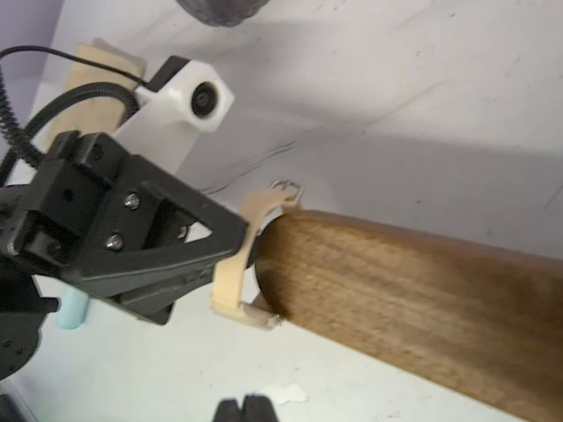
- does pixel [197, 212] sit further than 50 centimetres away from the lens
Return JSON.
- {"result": false}
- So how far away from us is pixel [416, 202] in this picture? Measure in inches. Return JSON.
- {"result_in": 9.9}
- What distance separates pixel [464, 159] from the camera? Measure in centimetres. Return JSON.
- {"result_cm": 24.2}
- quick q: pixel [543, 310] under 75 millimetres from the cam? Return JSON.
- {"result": false}
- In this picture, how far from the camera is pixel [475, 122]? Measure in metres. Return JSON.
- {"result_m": 0.242}
